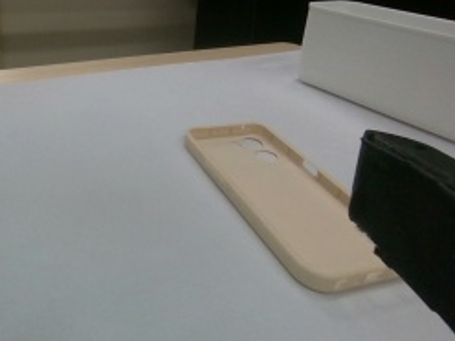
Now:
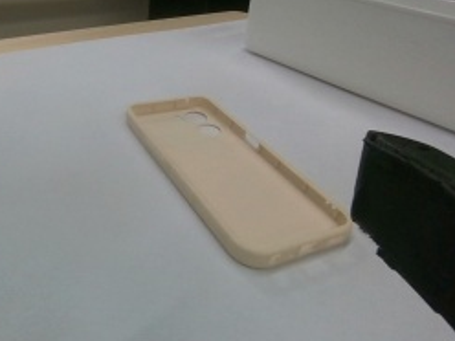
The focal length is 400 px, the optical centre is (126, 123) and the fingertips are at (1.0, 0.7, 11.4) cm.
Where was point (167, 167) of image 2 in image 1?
[227, 189]
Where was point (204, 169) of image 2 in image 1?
[263, 193]
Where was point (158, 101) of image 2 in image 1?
[215, 126]
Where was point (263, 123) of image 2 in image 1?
[321, 152]
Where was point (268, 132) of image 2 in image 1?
[327, 161]
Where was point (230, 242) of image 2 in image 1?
[293, 264]
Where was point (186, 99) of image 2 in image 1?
[242, 126]
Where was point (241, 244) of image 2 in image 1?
[304, 267]
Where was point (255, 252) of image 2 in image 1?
[320, 275]
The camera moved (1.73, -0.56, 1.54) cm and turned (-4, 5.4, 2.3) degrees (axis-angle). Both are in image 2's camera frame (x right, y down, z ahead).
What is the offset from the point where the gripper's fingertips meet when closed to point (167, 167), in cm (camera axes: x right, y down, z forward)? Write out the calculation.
Same point in image 1: (227, 189)
Lens distortion: small
Without the rotation = (227, 189) rotated by (4, -5.4, -2.3) degrees = (189, 156)
Disparity in x = 189 - 167 = 22 px
Pixels from centre = 189 - 126 = 63 px
Depth = (focal length * move right - pixels from centre * move ahead) / disparity = (400 * 1.73 - 63 * 1.54) / 22 = (692 - 97.02) / 22 = 594.98 / 22 = 27.0 cm
Right of the camera = (x - centre x) * depth / focal length = (167 - 126) * 27.0 / 400 = 2.8 cm
Down from the camera = (y - centre y) * depth / focal length = (167 - 123) * 27.0 / 400 = 3.0 cm
From the fingertips = (right, down, depth) - fingertips = (2.8, 3.0, 27.0) - (1.0, 0.7, 11.4) = (1.8, 2.3, 15.6) cm
Between the fingers? no
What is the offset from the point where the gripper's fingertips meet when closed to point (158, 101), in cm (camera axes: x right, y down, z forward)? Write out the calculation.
Same point in image 1: (215, 126)
Lens distortion: small
Without the rotation = (215, 126) rotated by (4, -5.4, -2.3) degrees = (176, 95)
Disparity in x = 176 - 158 = 18 px
Pixels from centre = 176 - 126 = 50 px
Depth = (focal length * move right - pixels from centre * move ahead) / disparity = (400 * 1.73 - 50 * 1.54) / 18 = (692 - 77) / 18 = 615 / 18 = 34.2 cm
Right of the camera = (x - centre x) * depth / focal length = (158 - 126) * 34.2 / 400 = 2.7 cm
Down from the camera = (y - centre y) * depth / focal length = (101 - 123) * 34.2 / 400 = -1.9 cm
From the fingertips = (right, down, depth) - fingertips = (2.7, -1.9, 34.2) - (1.0, 0.7, 11.4) = (1.7, -2.6, 22.8) cm
Between the fingers? no
